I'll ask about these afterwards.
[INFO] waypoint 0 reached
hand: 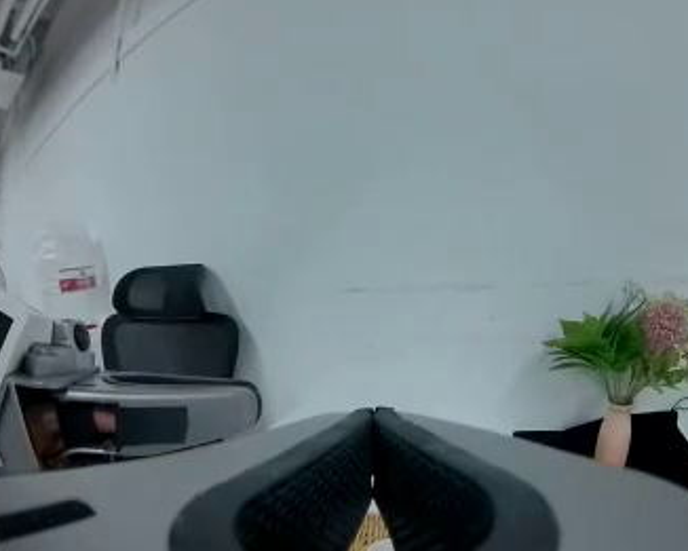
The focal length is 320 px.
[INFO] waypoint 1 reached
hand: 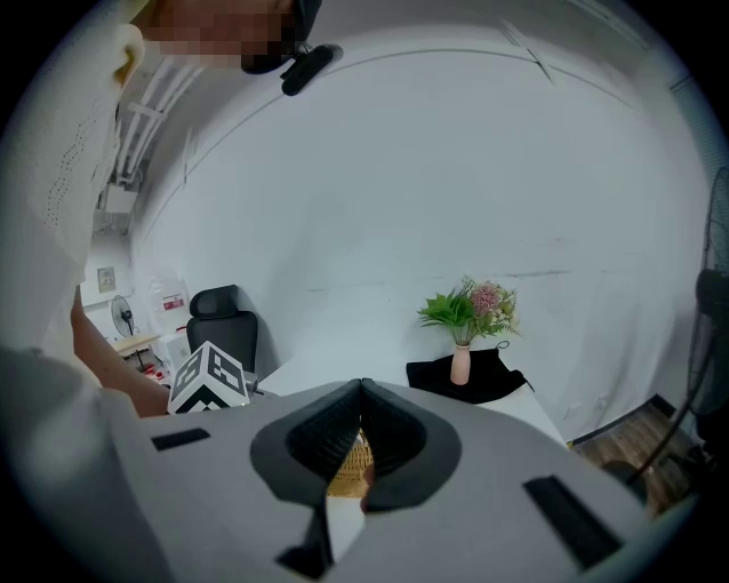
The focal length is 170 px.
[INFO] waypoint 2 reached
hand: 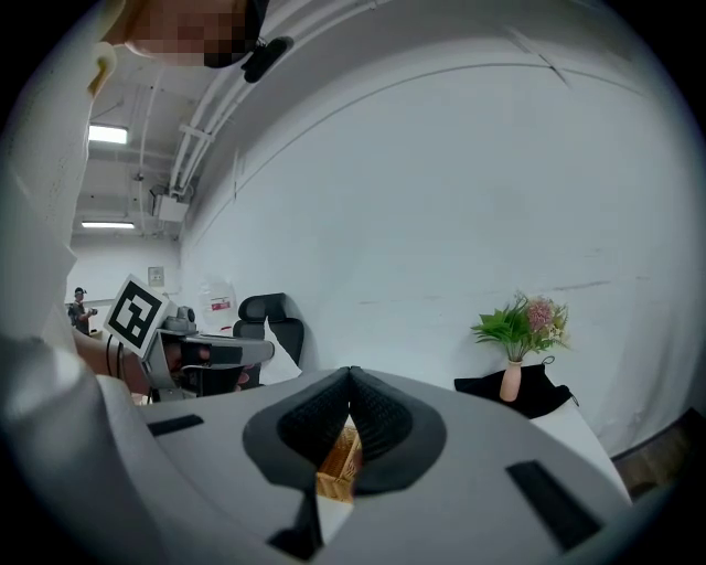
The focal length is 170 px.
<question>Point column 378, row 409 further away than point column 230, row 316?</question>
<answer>Nope.</answer>
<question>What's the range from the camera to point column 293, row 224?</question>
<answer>About 0.859 m.</answer>
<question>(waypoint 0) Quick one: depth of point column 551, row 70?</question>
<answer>About 0.460 m.</answer>
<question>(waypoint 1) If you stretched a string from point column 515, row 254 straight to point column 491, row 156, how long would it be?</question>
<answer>About 0.345 m.</answer>
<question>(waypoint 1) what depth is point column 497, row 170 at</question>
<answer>About 0.422 m.</answer>
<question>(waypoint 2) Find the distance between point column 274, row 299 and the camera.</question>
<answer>About 0.878 m.</answer>
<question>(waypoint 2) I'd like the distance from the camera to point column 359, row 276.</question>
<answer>About 0.679 m.</answer>
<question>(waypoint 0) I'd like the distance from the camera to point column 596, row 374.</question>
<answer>About 0.484 m.</answer>
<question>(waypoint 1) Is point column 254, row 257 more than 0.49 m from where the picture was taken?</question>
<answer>Yep.</answer>
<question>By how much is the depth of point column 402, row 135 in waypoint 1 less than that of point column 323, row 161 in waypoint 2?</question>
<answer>0.261 m.</answer>
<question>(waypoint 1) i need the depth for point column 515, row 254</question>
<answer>About 0.452 m.</answer>
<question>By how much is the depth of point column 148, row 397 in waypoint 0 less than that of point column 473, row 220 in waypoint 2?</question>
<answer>0.311 m.</answer>
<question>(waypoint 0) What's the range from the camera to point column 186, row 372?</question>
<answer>About 0.858 m.</answer>
